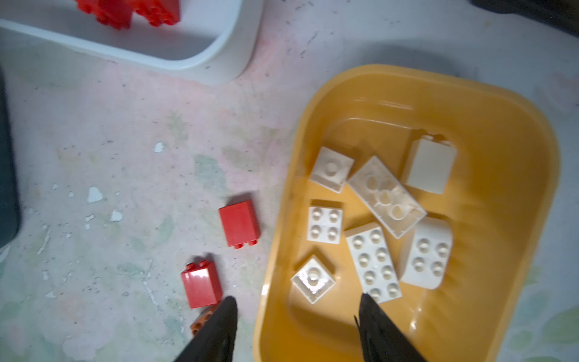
> If a reach ended at the red lego located at column 240, row 223 instead of the white lego located at column 374, row 184, which way must the arm go to fix it, right or left?
Right.
> If the image's left-right axis were reversed, which side of the white lego located at column 374, row 184 would the red lego located at column 240, row 223 be on: right or left?
Right.
